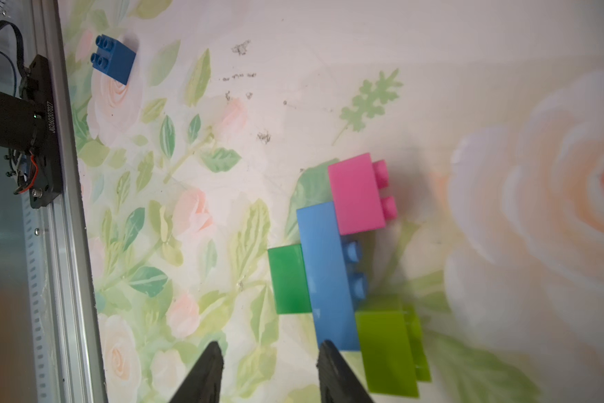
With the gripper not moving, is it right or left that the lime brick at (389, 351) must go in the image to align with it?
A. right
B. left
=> B.
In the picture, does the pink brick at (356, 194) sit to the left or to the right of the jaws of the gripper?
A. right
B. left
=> A.
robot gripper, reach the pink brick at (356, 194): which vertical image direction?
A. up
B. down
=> A.
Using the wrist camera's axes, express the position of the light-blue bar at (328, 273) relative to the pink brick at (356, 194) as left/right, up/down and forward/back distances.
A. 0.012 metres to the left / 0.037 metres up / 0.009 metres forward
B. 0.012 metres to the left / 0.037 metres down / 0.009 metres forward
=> B.
